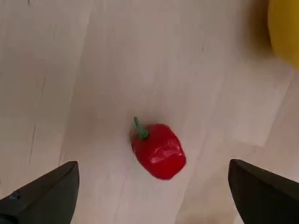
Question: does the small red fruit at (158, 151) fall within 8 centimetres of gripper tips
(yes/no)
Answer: yes

